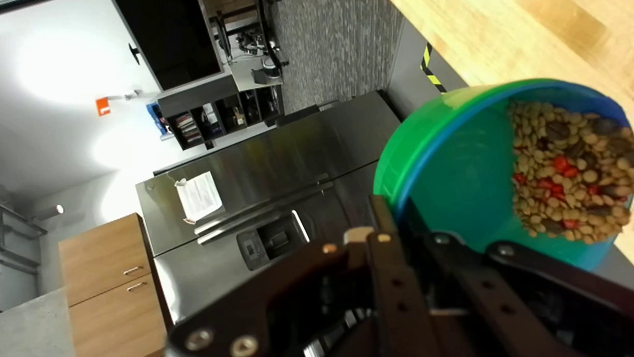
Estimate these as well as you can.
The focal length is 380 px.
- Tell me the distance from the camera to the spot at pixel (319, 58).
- Roughly 3.6 metres from the viewpoint.
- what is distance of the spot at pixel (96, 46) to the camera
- Estimated at 3.9 metres.
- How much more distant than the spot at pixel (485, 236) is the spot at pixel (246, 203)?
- Estimated 2.0 metres.
